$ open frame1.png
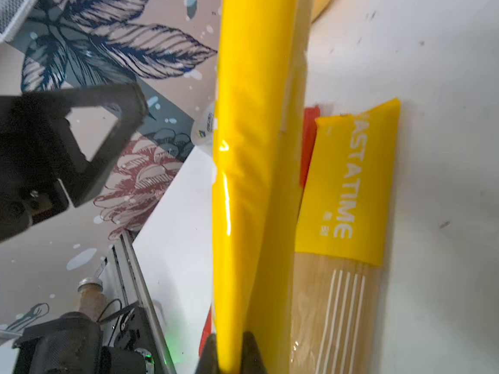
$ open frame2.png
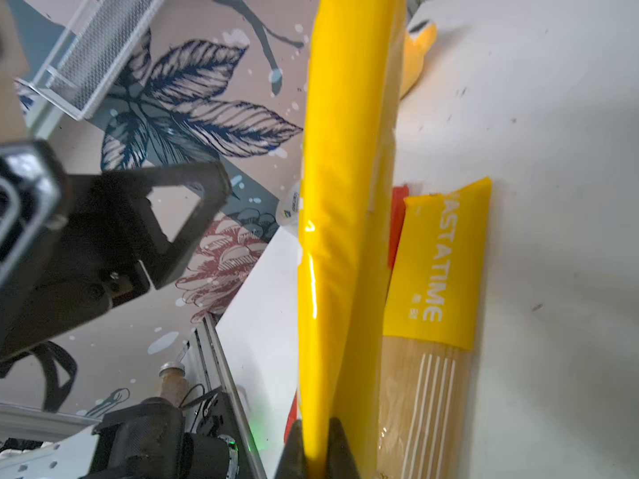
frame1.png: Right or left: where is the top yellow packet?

right

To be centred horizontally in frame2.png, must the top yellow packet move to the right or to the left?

left

